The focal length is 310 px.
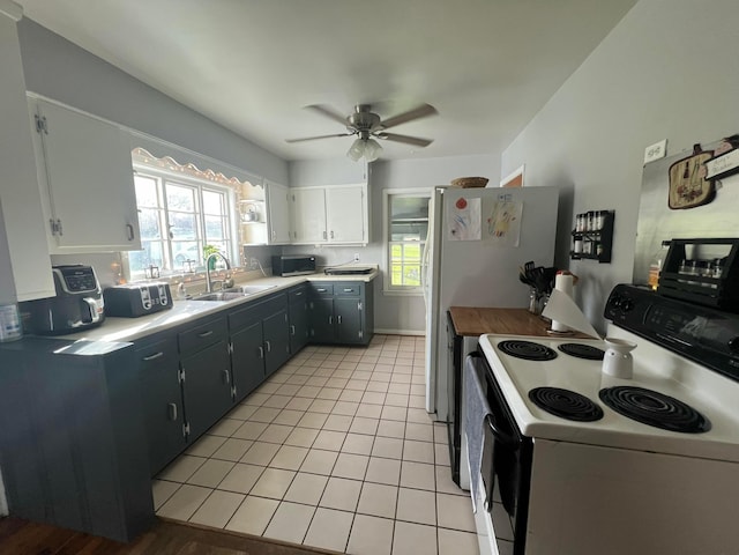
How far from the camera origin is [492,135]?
318 cm

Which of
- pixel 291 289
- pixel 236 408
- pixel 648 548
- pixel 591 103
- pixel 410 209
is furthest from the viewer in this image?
pixel 410 209

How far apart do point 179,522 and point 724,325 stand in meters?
2.27

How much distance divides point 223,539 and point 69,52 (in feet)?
8.59

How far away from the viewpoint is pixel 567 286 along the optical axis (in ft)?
5.21

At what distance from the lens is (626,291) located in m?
1.23

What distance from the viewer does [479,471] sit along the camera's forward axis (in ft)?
3.44

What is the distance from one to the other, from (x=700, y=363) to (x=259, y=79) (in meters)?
2.53

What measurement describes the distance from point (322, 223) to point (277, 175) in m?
0.81

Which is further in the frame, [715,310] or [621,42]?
[621,42]

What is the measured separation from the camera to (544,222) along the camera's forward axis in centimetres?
198

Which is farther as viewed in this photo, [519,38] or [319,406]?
[319,406]

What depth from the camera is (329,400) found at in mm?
2631

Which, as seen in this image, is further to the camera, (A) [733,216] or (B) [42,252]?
(B) [42,252]

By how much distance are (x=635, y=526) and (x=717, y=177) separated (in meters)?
1.01

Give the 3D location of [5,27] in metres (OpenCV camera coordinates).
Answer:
(-1.54, -1.05, 1.30)

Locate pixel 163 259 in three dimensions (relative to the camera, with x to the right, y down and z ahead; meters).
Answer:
(-1.72, -0.15, 2.57)

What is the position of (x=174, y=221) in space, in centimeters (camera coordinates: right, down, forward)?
(-170, -49, 270)

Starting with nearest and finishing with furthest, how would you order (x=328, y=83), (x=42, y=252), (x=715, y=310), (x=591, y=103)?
(x=715, y=310)
(x=42, y=252)
(x=591, y=103)
(x=328, y=83)

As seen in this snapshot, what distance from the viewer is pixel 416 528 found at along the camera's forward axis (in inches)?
58.0

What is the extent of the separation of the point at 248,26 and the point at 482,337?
1.86 metres

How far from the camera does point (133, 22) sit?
58.9 inches

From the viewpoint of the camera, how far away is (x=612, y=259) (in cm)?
152
